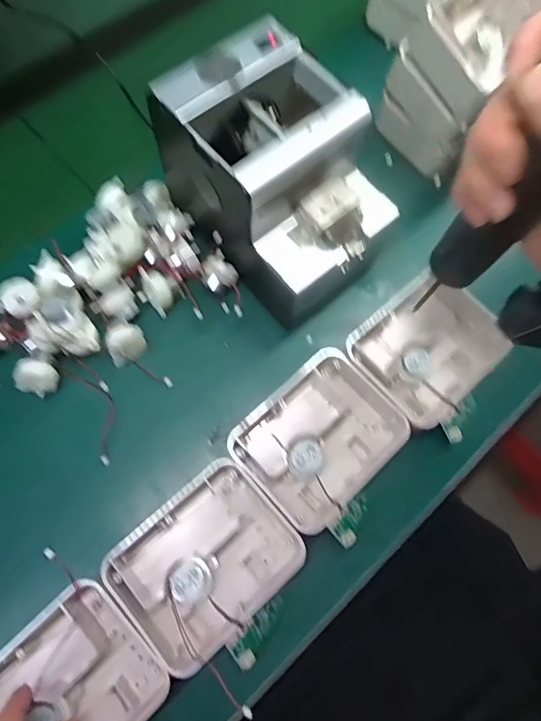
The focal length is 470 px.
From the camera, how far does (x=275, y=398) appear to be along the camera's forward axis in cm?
39.2

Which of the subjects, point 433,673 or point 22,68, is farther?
point 22,68

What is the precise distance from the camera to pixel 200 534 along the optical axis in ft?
1.27

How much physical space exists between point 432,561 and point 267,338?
0.926 ft

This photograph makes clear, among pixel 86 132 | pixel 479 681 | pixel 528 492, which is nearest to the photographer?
pixel 479 681

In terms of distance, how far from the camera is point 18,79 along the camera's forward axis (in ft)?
2.31

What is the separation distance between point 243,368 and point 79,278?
17.2 cm

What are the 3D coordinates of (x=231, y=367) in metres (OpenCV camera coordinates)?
(-0.038, 0.007, 0.460)

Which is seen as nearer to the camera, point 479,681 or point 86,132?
point 479,681

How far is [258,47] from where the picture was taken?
1.204 ft

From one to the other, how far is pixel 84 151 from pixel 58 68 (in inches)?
4.76

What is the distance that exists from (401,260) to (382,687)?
15.99 inches

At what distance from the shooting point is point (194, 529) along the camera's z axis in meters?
0.39

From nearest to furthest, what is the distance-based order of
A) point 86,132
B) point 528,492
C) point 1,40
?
point 1,40, point 86,132, point 528,492

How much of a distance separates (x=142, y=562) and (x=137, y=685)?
84 mm

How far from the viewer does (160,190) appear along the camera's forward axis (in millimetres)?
465

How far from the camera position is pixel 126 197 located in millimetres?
464

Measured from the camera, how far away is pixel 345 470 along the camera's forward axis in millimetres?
406

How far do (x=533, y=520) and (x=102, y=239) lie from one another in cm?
104.1

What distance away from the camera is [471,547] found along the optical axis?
0.48 m

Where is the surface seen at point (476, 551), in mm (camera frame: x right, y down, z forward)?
(208, 193, 475)

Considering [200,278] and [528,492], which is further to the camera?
[528,492]

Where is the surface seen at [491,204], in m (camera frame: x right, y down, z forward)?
(0.106, -0.075, 0.224)
